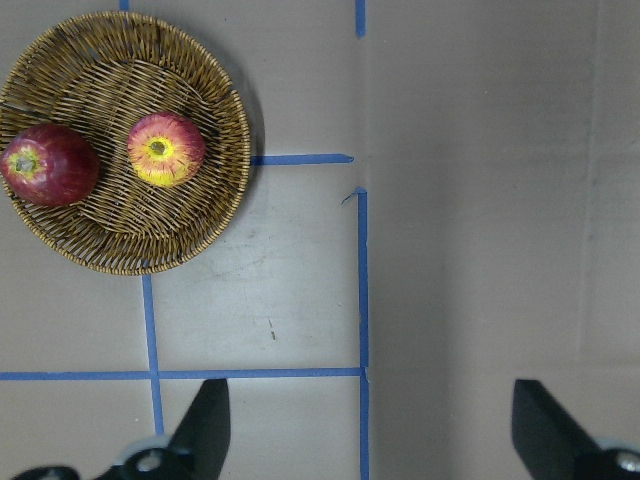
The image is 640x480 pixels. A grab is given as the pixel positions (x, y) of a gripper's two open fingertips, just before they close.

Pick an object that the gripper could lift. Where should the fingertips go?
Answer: [[168, 197], [178, 104]]

